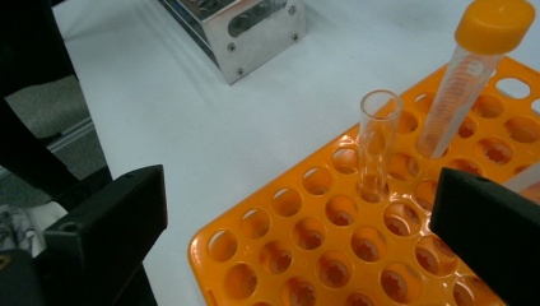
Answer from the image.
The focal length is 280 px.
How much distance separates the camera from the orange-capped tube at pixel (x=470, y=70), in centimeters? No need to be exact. 11 cm
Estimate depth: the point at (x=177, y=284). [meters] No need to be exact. 0.20 m
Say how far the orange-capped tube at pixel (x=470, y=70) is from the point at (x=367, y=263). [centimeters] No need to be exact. 10 cm
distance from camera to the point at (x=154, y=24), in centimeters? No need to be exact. 37 cm
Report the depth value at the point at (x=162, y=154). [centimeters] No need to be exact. 26 cm
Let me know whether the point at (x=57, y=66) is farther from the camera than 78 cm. yes
